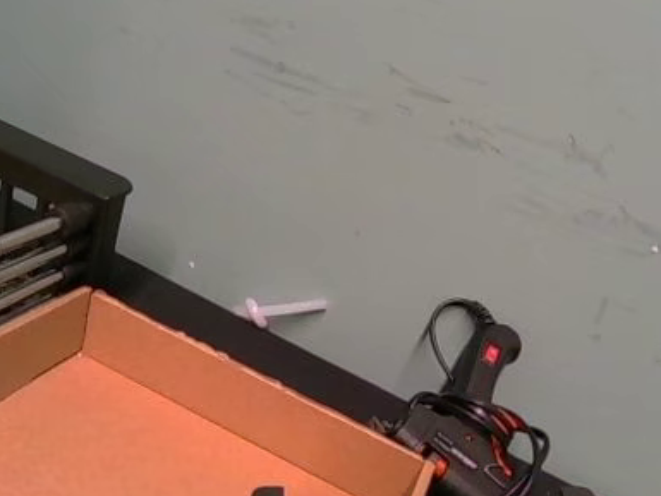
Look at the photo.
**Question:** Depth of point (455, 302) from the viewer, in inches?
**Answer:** 16.0 in

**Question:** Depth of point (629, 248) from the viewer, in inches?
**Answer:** 14.2 in

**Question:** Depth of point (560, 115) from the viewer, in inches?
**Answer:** 14.1 in

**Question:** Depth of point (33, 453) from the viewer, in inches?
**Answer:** 12.0 in

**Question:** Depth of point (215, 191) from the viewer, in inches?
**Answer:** 17.8 in

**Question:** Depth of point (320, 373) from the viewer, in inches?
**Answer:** 17.1 in

